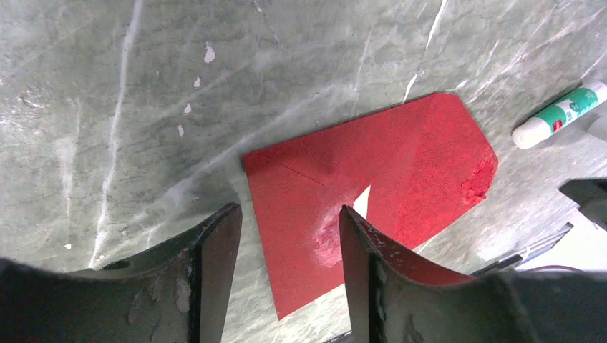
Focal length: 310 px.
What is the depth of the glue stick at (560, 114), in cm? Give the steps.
True size: about 2.0 cm
Endpoints: (553, 103), (567, 124)
Size in the image = sqrt((567 - 553)^2 + (124 - 103)^2) = 25 px
Depth = focal length * true size / size in the image = 310 * 2.0 / 25 = 24.8 cm
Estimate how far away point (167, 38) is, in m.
0.094
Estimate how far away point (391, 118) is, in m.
0.164
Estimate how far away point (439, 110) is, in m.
0.176
